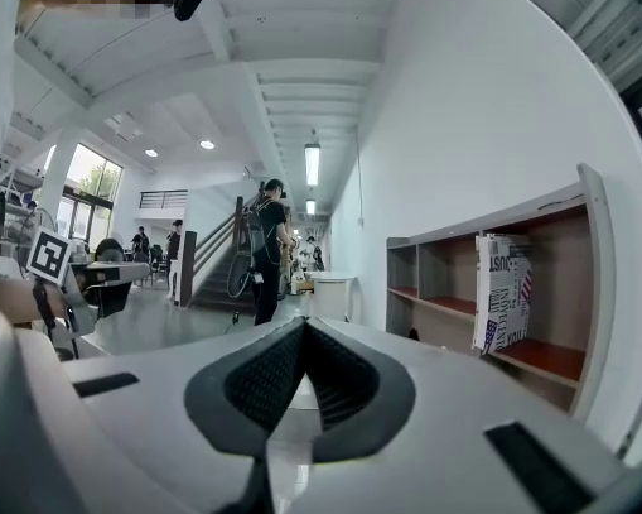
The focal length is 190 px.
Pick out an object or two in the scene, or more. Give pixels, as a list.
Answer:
- printed book [508,291]

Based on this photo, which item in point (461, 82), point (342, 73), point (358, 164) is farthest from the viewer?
point (358, 164)

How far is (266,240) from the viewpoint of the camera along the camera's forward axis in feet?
6.05

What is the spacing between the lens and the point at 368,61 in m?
1.01

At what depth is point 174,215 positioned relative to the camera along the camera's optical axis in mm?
4010

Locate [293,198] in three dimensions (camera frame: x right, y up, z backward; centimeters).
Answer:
(-66.8, 140.1, -440.4)

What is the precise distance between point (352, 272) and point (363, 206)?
3.129 feet

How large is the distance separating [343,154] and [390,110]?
6.073ft

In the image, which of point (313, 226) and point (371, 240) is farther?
point (313, 226)

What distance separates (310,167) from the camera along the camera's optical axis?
2.59 metres

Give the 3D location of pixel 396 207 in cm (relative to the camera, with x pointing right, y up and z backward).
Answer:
(51.2, 31.8, -120.6)

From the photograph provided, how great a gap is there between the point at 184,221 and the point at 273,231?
2280mm

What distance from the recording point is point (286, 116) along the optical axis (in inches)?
77.38

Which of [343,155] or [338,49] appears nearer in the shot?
[338,49]

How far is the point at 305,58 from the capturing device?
995 mm

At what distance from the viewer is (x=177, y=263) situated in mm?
3094

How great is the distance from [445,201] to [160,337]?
286.3 centimetres

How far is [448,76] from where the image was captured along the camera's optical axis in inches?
19.40
